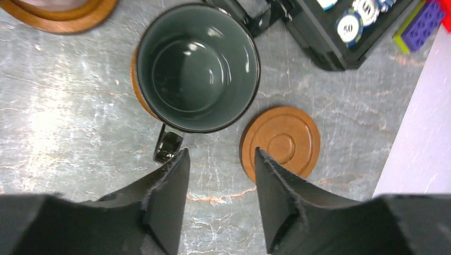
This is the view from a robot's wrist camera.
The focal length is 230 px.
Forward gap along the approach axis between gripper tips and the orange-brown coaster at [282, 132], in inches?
3.8 in

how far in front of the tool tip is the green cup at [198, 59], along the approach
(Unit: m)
0.125 m

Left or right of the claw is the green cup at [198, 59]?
left

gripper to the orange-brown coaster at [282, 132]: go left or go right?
right

